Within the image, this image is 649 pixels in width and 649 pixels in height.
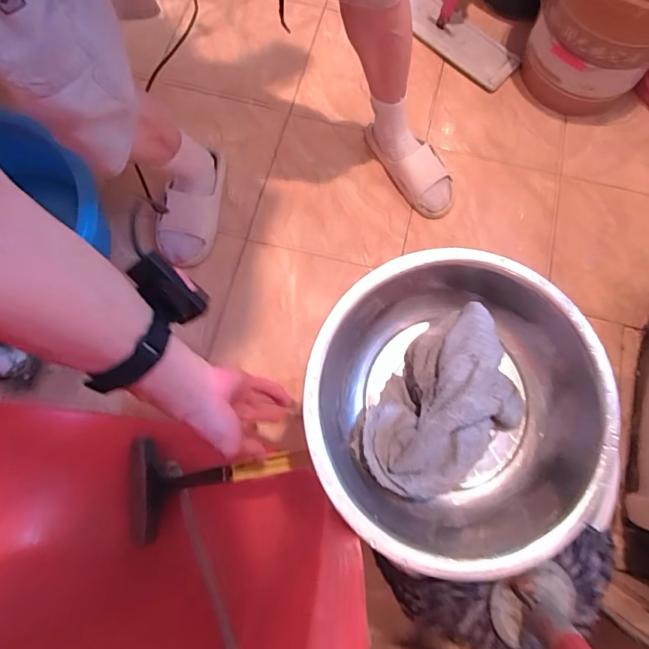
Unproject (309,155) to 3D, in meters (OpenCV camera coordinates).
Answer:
(-0.030, -0.375, 0.942)

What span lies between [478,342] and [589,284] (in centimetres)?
59.9

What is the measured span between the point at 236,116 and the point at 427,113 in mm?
434

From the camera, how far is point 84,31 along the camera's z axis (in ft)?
1.361

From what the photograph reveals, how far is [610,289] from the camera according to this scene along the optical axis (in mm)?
828

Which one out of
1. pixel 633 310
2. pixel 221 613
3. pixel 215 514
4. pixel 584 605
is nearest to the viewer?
pixel 584 605

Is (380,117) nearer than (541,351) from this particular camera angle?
No

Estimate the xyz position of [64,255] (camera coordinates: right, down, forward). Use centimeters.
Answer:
(-16.4, -4.6, 30.1)

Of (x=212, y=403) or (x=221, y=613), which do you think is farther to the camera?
(x=221, y=613)

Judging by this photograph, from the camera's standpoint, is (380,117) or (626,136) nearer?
(380,117)

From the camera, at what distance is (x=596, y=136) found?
910 mm

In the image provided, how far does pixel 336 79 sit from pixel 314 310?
1.829ft

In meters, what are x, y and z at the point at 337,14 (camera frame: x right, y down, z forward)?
(0.033, -0.750, 0.993)

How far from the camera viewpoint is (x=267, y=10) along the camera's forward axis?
1.056 metres

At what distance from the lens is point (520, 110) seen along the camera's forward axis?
3.058 ft

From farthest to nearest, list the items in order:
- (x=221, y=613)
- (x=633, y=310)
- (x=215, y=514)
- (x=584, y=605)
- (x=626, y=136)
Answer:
(x=626, y=136) > (x=633, y=310) > (x=215, y=514) > (x=221, y=613) > (x=584, y=605)

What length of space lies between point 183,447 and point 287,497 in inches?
8.51

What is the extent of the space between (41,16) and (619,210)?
1.011 meters

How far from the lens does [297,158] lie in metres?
0.942

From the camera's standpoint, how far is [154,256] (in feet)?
1.297

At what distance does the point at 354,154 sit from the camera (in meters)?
0.935

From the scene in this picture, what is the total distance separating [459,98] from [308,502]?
2.967 ft

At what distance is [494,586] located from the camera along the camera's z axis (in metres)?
0.383
